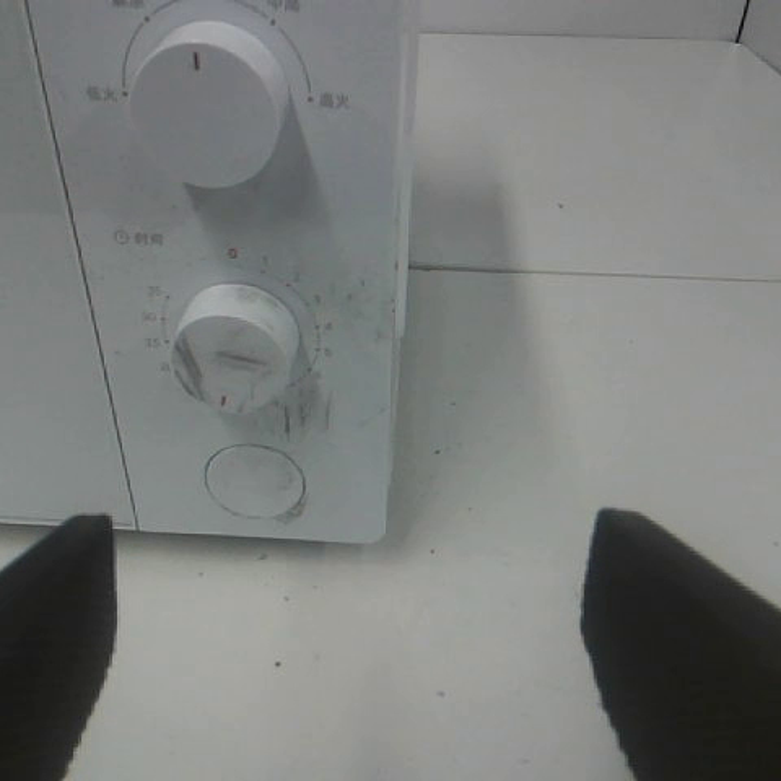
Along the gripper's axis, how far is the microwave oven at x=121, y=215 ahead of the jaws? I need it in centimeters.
13.6cm
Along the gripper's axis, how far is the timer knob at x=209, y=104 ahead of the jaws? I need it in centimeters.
10.9cm
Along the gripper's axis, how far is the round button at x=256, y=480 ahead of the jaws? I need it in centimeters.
15.4cm
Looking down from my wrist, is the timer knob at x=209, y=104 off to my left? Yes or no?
Yes
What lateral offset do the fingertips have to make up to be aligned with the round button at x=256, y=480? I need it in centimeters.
Left by 3.1cm
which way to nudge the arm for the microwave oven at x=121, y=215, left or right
Left
